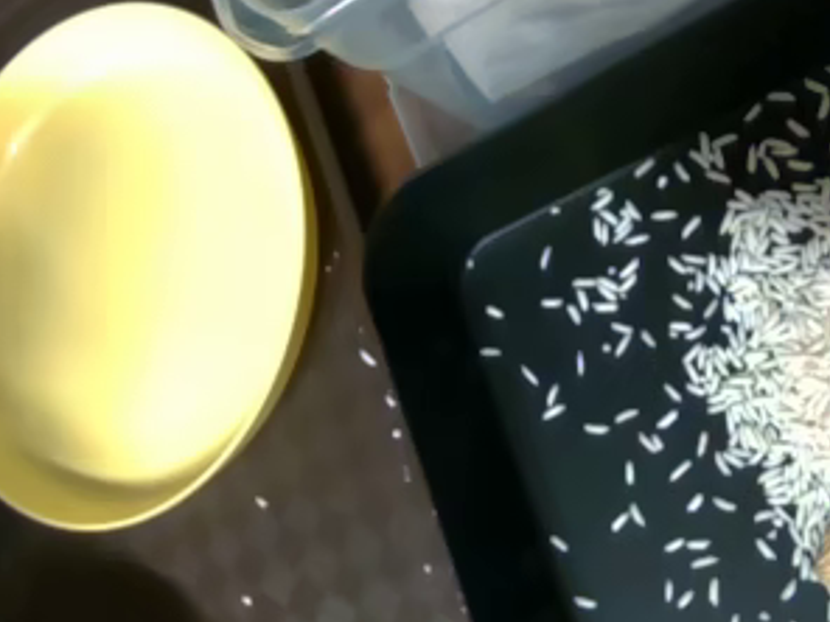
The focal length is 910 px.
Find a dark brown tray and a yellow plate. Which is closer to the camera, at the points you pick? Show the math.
Dark brown tray: pixel (270, 612), depth ≈ 29.8 cm
Yellow plate: pixel (119, 247), depth ≈ 33.2 cm
Compare the depths: 29.8 < 33.2
Answer: dark brown tray
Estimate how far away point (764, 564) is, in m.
0.230
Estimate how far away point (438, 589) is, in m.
0.270
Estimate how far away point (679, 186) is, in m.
0.244
